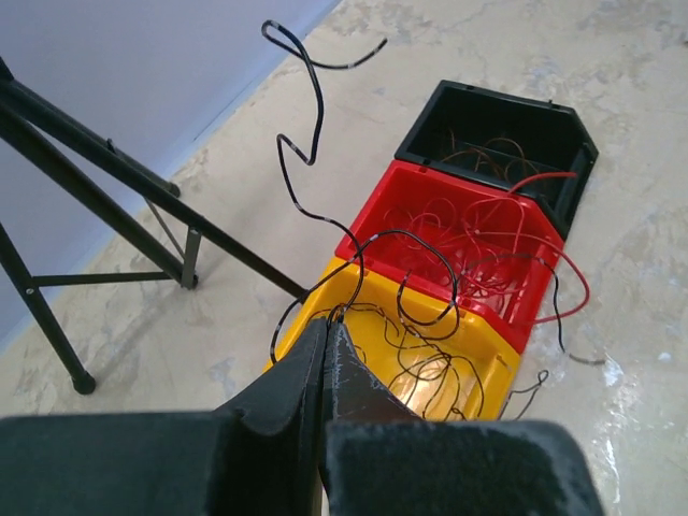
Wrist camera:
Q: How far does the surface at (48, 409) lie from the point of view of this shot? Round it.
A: The surface at (48, 409) sits about 44 cm away.
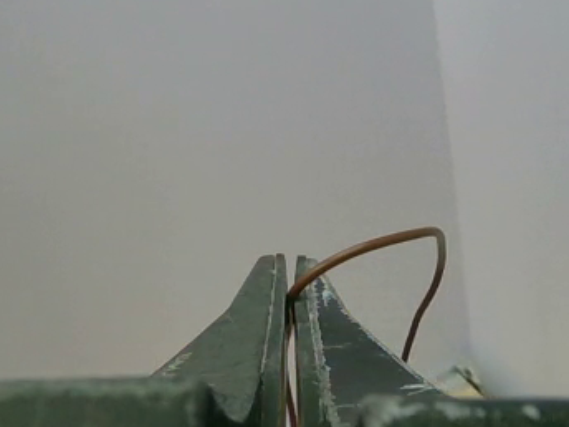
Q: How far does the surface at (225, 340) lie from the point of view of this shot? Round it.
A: The surface at (225, 340) sits about 9 cm away.
